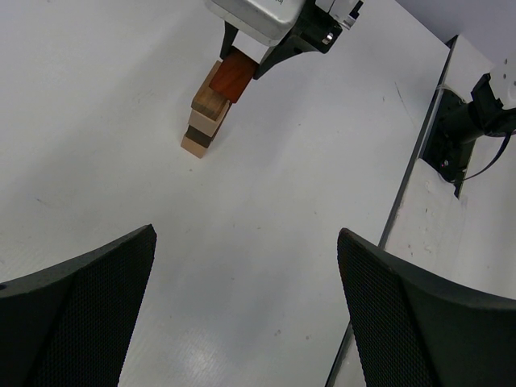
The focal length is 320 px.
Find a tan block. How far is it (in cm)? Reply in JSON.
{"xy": [190, 145], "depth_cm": 38.6}
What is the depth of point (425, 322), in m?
0.069
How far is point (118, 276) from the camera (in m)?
0.112
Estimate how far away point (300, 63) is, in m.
0.516
